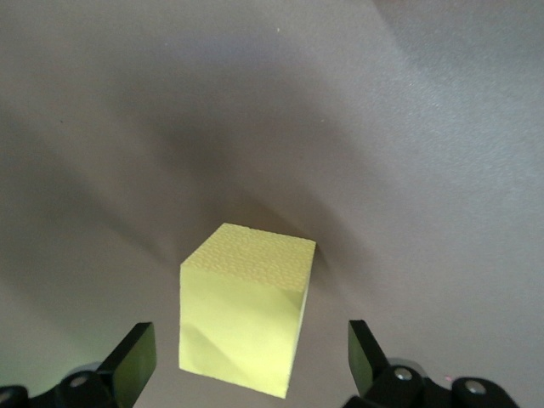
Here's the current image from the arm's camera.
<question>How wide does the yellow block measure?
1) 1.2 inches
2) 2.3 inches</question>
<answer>2</answer>
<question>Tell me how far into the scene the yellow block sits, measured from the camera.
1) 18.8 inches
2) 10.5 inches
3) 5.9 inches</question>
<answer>3</answer>
